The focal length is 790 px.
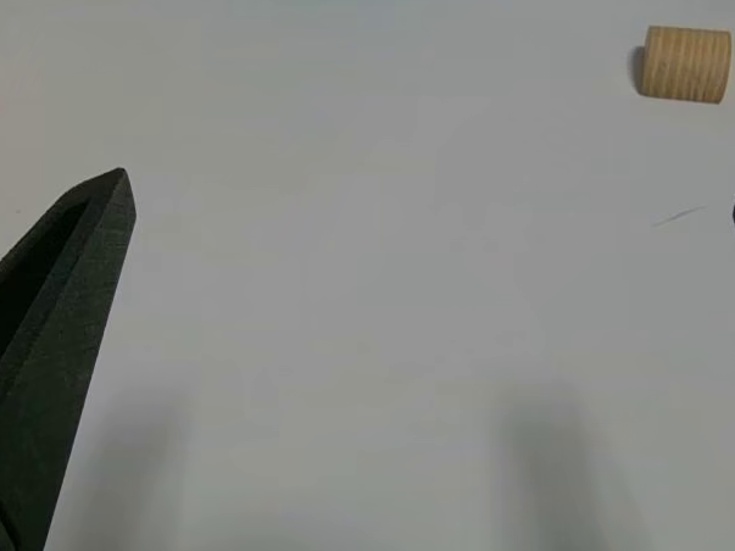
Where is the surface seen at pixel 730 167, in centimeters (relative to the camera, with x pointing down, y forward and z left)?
(-3.8, 27.3, -12.6)

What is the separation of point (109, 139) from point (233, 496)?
0.167m

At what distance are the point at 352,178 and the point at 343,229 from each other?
0.086 feet

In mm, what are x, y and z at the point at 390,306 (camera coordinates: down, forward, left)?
(9, 241, -7)

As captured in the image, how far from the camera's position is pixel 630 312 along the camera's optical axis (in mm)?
233

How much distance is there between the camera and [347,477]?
0.203 metres

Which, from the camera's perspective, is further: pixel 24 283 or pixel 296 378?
pixel 296 378

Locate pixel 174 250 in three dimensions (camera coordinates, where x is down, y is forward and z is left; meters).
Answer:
(-0.009, 0.264, 0.064)

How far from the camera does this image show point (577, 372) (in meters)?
0.220

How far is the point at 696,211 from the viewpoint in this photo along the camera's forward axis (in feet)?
0.851

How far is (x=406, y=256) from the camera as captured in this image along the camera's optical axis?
0.833ft

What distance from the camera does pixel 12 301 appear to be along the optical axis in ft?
0.301

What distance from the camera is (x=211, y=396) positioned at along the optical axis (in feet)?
0.730

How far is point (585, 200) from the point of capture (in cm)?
26.7

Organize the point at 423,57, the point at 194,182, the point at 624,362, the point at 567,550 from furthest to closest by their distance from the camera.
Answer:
the point at 423,57
the point at 194,182
the point at 624,362
the point at 567,550

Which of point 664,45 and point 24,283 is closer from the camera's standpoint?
point 24,283

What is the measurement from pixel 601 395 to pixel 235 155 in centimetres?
15.9

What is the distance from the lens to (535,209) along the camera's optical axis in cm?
26.5

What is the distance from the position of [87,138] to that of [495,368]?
0.617 ft

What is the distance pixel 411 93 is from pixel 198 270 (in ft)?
0.388

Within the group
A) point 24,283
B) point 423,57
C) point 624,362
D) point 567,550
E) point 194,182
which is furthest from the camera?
point 423,57

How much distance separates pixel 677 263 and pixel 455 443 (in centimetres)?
9.4

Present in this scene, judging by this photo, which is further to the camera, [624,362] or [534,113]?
[534,113]
